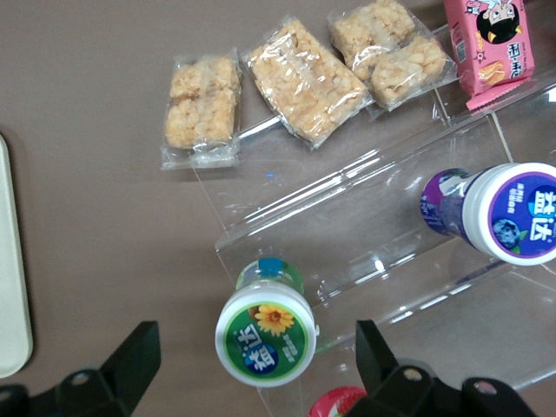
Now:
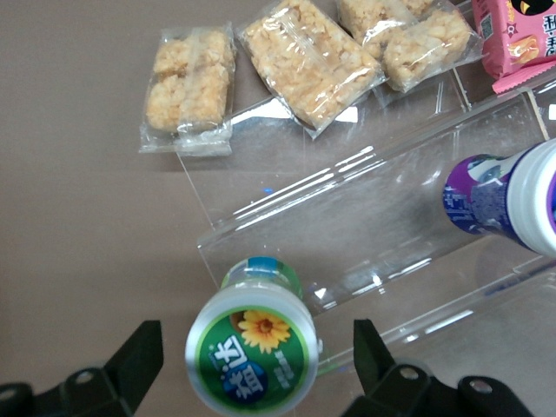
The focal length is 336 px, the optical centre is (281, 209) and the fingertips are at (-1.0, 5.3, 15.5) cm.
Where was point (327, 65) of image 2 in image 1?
[321, 88]
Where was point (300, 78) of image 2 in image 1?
[298, 99]
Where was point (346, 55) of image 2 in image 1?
[338, 79]
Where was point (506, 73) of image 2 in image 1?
[477, 93]
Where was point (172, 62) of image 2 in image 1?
[186, 88]
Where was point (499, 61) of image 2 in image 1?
[471, 82]
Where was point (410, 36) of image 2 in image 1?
[394, 61]
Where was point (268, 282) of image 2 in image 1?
[276, 282]
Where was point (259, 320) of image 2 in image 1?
[270, 312]
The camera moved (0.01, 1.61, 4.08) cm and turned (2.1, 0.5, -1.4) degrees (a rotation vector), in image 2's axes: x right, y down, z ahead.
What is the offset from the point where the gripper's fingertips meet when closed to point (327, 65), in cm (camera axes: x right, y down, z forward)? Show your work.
Same point in image 1: (321, 88)
Lens distortion: small
With the camera's turn undone = (321, 88) rotated by (-2.1, -0.5, 1.4) degrees = (320, 103)
Parallax in y = 103 - 65 = 38 px
Pixels from centre = 103 - 209 = -106 px
Depth = (focal length * move down - pixels from centre * move ahead) / parallax = (336 * 1.61 - (-106) * 4.08) / 38 = (540.96 - (-432.48)) / 38 = 973.44 / 38 = 25.6 cm
Right of the camera = (x - centre x) * depth / focal length = (327 - 281) * 25.6 / 336 = 3.5 cm
Down from the camera = (y - centre y) * depth / focal length = (65 - 209) * 25.6 / 336 = -11.0 cm
From the fingertips = (right, down, depth) - fingertips = (3.5, -11.0, 25.6) - (-1.0, 5.3, 15.5) = (4.5, -16.3, 10.1) cm
If I closed now, would that point be between the fingertips? no
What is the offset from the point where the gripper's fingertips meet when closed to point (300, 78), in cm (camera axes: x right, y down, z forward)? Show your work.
Same point in image 1: (298, 99)
Lens distortion: small
With the camera's turn undone = (298, 99) rotated by (-2.1, -0.5, 1.4) degrees = (297, 113)
Parallax in y = 113 - 78 = 35 px
Pixels from centre = 113 - 209 = -96 px
Depth = (focal length * move down - pixels from centre * move ahead) / parallax = (336 * 1.61 - (-96) * 4.08) / 35 = (540.96 - (-391.68)) / 35 = 932.64 / 35 = 26.6 cm
Right of the camera = (x - centre x) * depth / focal length = (300 - 281) * 26.6 / 336 = 1.5 cm
Down from the camera = (y - centre y) * depth / focal length = (78 - 209) * 26.6 / 336 = -10.4 cm
From the fingertips = (right, down, depth) - fingertips = (1.5, -10.4, 26.6) - (-1.0, 5.3, 15.5) = (2.5, -15.7, 11.1) cm
If I closed now, would that point be between the fingertips? no
